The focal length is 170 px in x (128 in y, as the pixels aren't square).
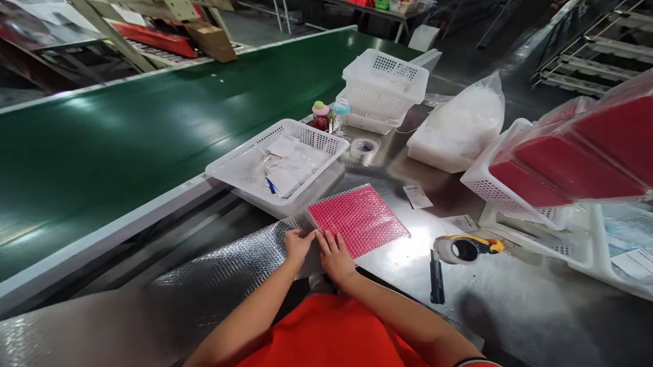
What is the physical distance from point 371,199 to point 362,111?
524 mm

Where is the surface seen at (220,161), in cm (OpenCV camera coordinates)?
(-34.2, -9.5, 61.6)

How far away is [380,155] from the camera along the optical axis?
0.991 meters

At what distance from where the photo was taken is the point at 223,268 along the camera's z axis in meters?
0.581

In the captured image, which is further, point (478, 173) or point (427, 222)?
point (427, 222)

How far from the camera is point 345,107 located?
650 mm

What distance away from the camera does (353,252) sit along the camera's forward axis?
439 millimetres

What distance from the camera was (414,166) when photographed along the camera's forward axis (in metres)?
0.731

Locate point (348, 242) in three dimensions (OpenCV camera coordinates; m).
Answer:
(0.063, 0.215, 0.453)

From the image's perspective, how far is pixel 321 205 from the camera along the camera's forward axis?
1.705ft

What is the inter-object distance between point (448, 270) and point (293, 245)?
49.0 centimetres

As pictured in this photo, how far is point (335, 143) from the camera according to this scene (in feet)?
2.210

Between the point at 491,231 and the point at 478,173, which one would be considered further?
the point at 491,231

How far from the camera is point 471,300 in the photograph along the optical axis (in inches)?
16.77

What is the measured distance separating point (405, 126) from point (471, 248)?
0.788 m

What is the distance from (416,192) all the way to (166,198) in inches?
32.92

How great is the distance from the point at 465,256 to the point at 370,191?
0.435m

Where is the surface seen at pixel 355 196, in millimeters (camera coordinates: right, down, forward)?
(94, 57, 526)

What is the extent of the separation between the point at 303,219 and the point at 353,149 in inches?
17.31

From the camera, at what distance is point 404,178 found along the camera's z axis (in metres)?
0.812
